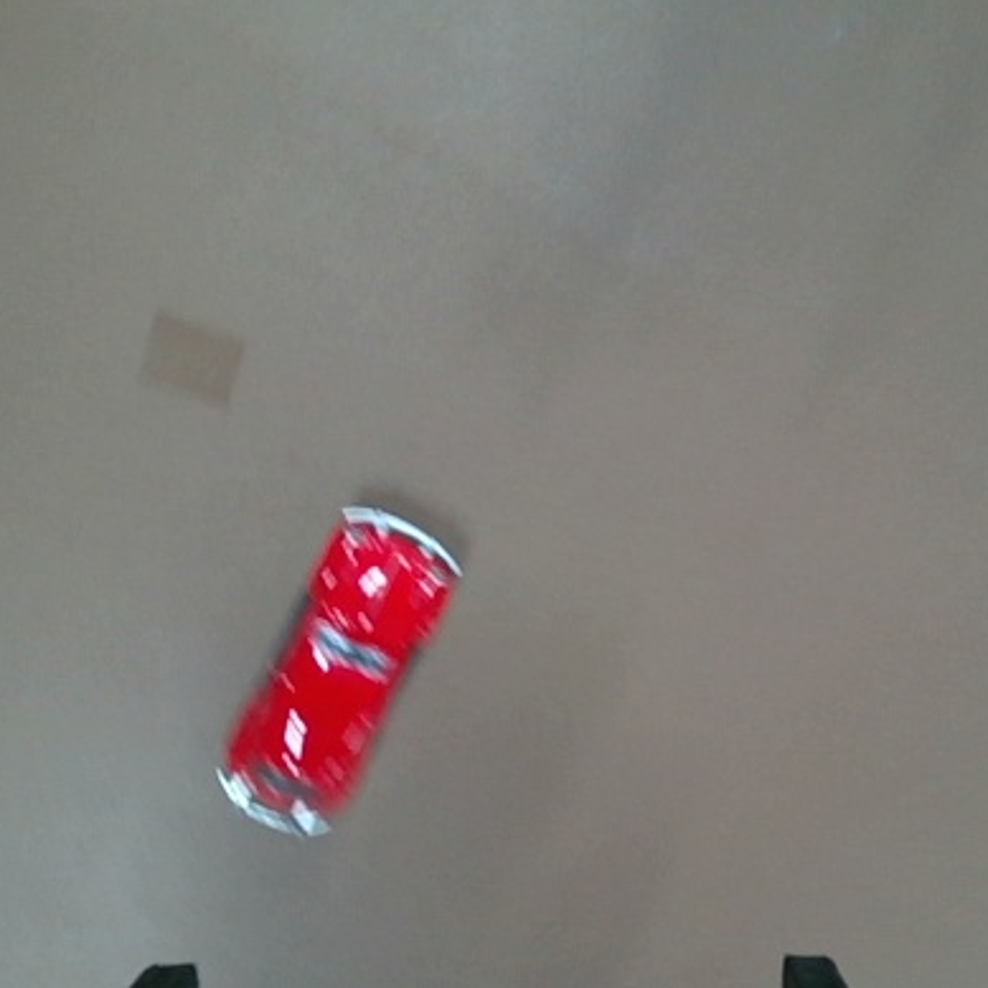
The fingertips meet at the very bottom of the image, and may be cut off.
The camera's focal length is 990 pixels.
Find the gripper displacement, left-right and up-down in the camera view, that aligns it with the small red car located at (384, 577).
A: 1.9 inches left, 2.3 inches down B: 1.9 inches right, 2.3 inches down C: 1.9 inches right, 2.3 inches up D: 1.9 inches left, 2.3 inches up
D
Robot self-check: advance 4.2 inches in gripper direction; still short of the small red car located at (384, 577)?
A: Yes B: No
A
